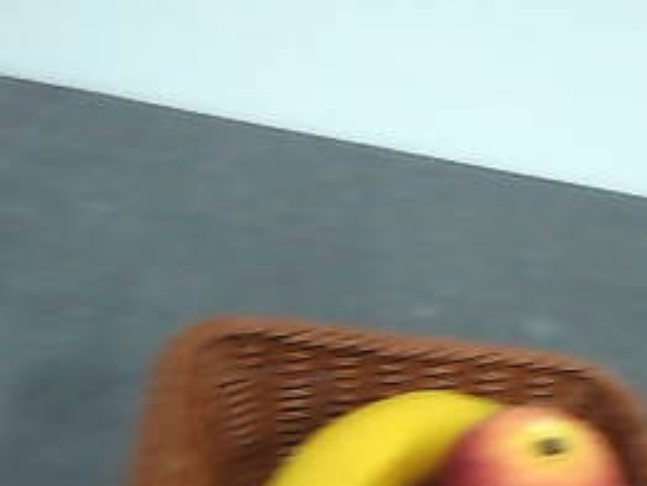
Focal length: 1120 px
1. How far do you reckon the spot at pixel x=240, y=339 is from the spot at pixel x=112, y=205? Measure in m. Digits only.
0.217
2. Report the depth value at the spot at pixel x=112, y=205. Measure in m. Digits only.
0.631
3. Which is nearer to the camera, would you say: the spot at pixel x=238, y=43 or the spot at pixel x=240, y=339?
spot at pixel x=240, y=339
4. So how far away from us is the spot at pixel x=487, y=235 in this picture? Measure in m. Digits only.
0.680
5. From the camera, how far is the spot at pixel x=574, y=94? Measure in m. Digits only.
0.735
